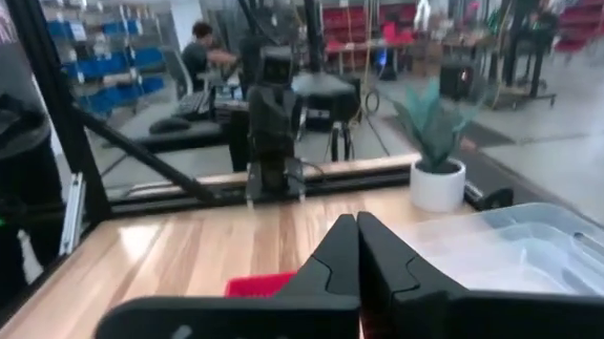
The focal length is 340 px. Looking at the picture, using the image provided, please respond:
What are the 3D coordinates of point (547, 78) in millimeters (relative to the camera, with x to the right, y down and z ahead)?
(3124, -1162, 4171)

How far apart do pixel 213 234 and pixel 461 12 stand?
15.483ft

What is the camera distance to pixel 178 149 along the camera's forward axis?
1090 mm

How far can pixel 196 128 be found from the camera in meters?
1.133

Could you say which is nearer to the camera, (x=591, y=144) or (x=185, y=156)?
(x=185, y=156)

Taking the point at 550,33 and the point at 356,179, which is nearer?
the point at 356,179

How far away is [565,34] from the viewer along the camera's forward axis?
3.987 metres

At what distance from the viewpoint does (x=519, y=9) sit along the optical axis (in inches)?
158.84

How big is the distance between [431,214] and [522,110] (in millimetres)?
4265

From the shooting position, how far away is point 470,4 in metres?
4.169

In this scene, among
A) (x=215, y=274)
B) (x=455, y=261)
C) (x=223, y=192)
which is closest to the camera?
(x=455, y=261)

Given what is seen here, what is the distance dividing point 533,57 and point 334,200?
15.494ft

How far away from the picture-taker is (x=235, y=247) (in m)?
0.587

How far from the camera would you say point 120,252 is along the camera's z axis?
23.93 inches

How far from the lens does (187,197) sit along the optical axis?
0.751 meters

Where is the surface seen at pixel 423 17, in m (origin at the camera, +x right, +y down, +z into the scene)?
(1.593, -1.987, 4.379)

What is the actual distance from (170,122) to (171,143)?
0.340 ft

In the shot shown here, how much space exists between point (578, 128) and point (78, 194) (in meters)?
4.459

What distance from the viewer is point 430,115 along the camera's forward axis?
0.586 meters

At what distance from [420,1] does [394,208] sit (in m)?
4.507

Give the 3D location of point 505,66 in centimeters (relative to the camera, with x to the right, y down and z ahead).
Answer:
(263.9, -133.3, 428.3)

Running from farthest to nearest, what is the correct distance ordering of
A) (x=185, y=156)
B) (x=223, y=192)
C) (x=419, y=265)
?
(x=185, y=156), (x=223, y=192), (x=419, y=265)

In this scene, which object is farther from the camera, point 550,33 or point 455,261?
point 550,33
